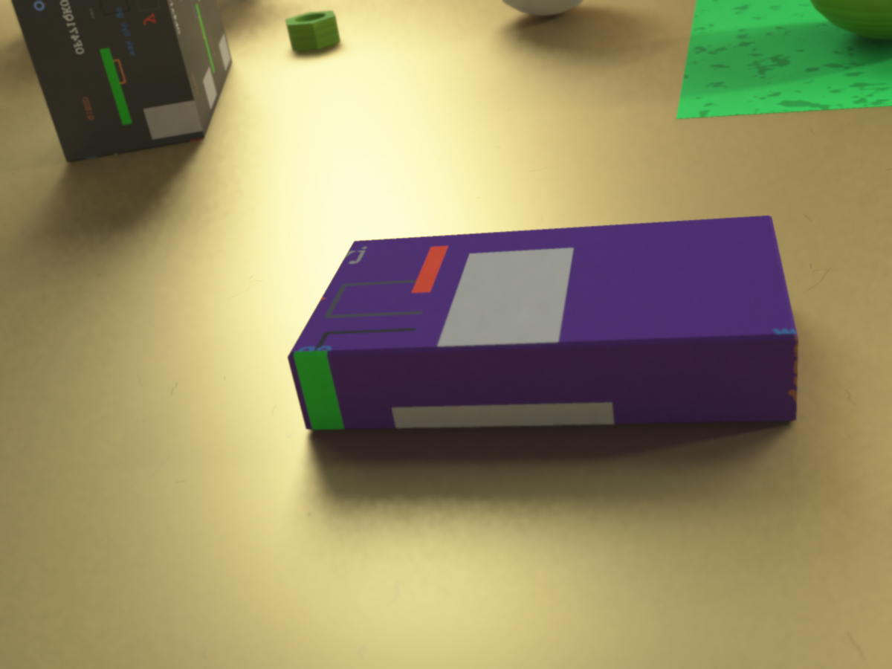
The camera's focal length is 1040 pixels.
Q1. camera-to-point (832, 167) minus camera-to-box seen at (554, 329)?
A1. 10.0 centimeters.

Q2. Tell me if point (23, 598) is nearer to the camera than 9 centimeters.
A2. No.

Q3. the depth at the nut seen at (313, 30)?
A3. 53.5 centimeters.

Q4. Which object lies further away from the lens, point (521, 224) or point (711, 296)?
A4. Point (521, 224).

